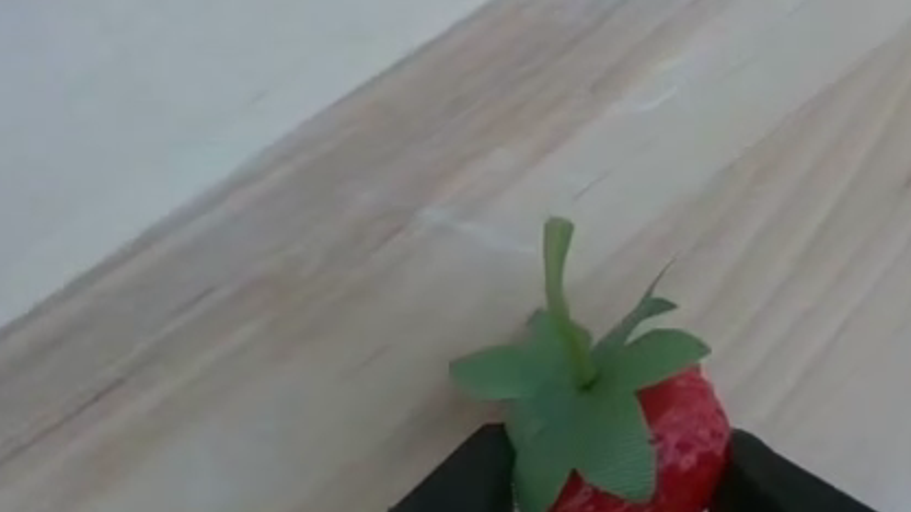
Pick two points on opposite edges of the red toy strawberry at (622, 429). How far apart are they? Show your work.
Real size ≈ 3.6 cm
Edges: (515, 344), (709, 497)
Size in pixels = √((709 - 515)² + (497 - 344)²) = 247 px
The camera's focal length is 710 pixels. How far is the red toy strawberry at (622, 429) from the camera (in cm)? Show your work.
Depth = focal length × real size / size in pixels = 710 × 3.6 / 247 = 10.3 cm
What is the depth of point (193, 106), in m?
0.104
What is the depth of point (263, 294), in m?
0.107
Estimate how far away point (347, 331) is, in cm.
11.0
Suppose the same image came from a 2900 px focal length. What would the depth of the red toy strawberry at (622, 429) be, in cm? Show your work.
Depth = focal length × real size / size in pixels = 2900 × 3.6 / 247 = 42.3 cm
